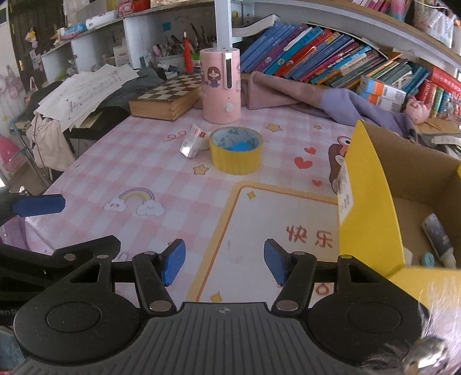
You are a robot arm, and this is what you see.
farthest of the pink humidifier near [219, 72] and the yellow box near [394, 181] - the pink humidifier
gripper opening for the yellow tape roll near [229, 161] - 8.1 cm
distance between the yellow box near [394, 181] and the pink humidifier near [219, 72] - 38.0 cm
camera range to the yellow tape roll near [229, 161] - 33.2 cm
